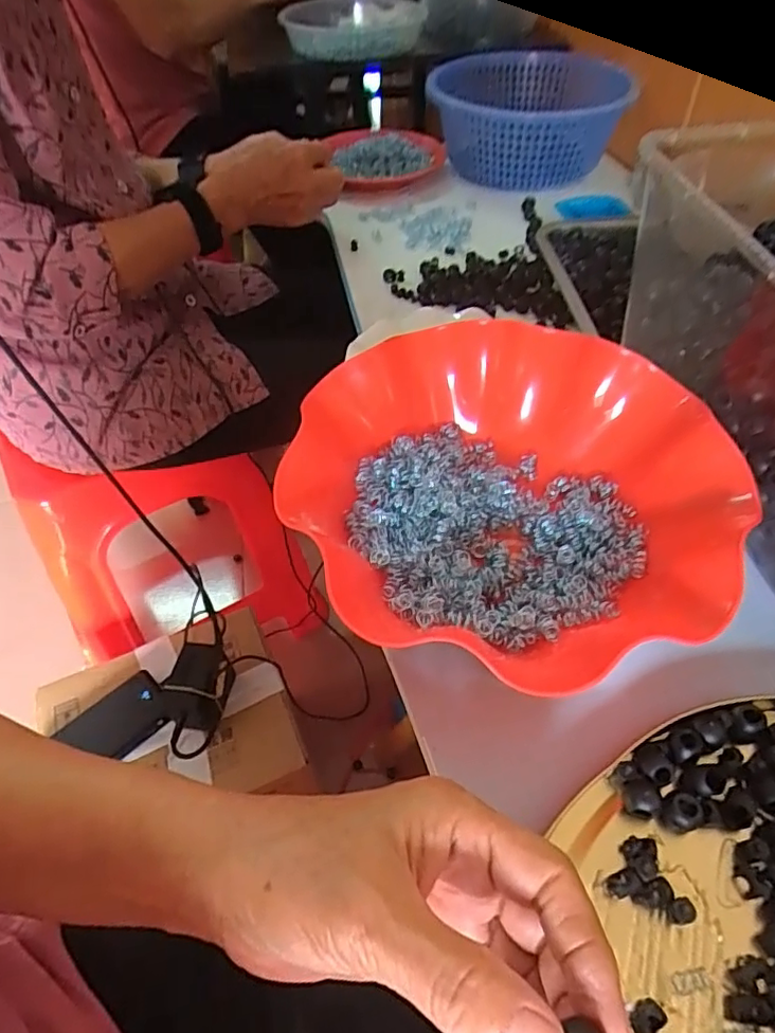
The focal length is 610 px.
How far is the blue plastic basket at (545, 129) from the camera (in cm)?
87.3
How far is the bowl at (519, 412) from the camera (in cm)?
33.5
